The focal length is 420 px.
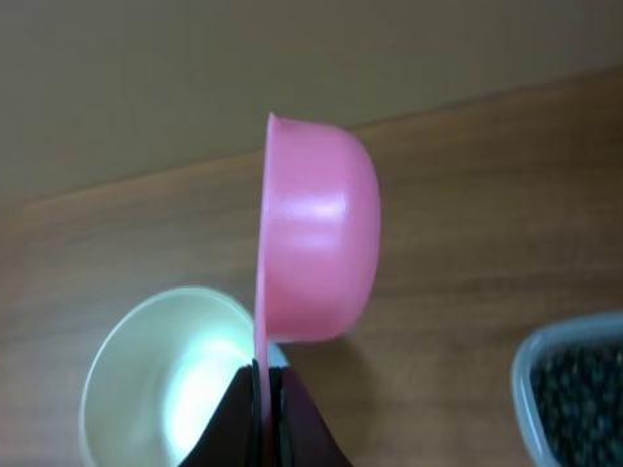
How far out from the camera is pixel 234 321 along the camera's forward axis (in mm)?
364

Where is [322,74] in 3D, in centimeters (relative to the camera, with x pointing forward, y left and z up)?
(46.9, -1.1, 17.6)

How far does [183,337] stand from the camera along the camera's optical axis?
0.393 meters

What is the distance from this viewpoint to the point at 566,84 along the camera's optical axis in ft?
1.610

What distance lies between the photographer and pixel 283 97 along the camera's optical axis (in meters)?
0.496

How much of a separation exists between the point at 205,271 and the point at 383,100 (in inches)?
11.51

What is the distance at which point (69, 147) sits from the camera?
1.808 feet

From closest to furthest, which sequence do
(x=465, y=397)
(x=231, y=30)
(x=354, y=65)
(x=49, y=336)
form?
(x=465, y=397)
(x=231, y=30)
(x=354, y=65)
(x=49, y=336)

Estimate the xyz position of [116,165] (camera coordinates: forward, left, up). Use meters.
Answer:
(0.590, 0.287, 0.100)

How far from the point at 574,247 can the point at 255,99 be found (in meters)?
0.361

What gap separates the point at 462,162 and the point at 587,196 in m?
0.118

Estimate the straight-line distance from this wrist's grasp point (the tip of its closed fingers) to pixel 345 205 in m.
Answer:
0.045

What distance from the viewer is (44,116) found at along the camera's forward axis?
0.502 m

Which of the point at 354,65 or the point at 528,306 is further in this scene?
the point at 354,65

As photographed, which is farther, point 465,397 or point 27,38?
point 27,38

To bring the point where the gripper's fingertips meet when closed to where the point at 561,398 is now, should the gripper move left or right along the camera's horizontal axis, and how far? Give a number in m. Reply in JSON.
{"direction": "right", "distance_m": 0.181}

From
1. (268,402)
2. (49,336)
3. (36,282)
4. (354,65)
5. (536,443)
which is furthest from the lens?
(36,282)

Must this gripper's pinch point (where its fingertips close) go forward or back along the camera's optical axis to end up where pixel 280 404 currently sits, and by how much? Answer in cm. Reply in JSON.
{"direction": "back", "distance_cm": 2.0}

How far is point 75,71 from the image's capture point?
44.8cm

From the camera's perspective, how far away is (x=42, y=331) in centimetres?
51.4

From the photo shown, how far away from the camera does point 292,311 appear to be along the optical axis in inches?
3.94

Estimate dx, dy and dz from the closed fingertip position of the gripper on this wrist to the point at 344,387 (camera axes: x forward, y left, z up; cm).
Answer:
(29.8, -4.0, -10.7)

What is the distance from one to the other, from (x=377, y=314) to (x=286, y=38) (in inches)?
11.52

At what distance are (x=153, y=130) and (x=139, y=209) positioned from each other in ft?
0.384

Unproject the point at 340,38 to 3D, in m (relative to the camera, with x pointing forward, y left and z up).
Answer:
(0.432, -0.029, 0.199)

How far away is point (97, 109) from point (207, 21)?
0.634 feet

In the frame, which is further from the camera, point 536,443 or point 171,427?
point 171,427
